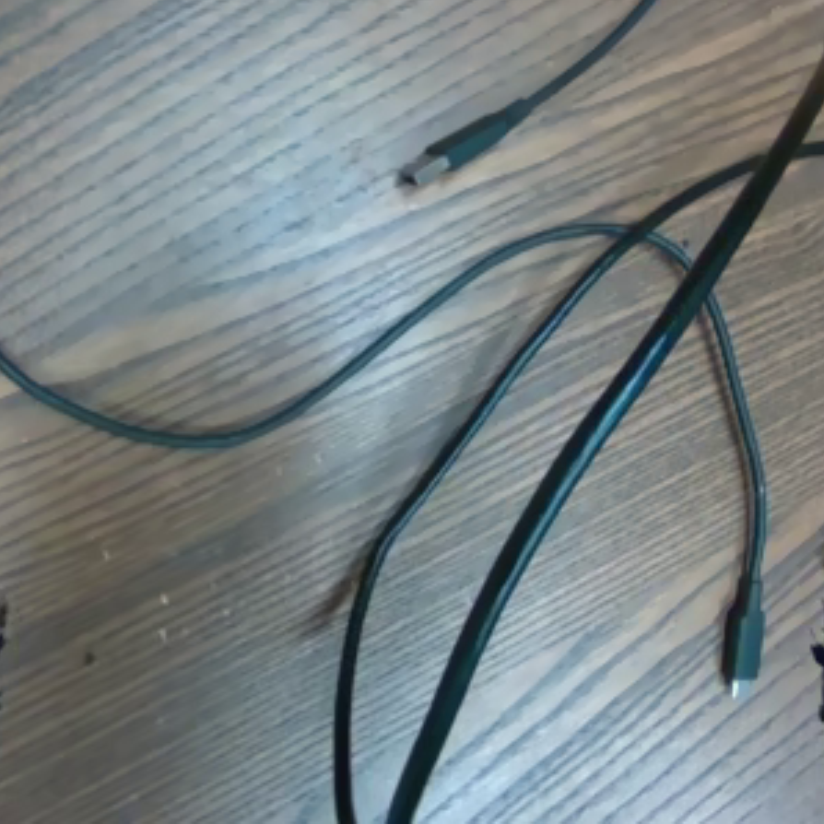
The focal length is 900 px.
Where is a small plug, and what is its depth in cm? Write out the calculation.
Location: (745, 626)
Edges: (739, 695), (748, 580)
Size in the image = √((748 − 739)² + (695 − 580)²) = 115 px
True size ≈ 4.1 cm
Distance = focal length × true size ÷ size in the image = 900 × 4.1 ÷ 115 = 32.1 cm
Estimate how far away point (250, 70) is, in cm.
28.9
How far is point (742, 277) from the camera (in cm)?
31.8
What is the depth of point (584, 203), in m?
0.31
